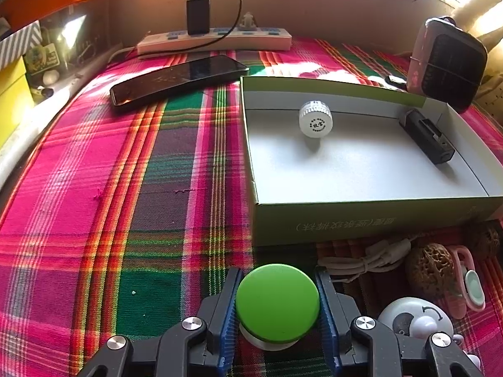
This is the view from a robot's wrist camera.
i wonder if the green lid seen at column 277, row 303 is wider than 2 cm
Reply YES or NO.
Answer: YES
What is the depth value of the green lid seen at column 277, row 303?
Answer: About 9.4 cm
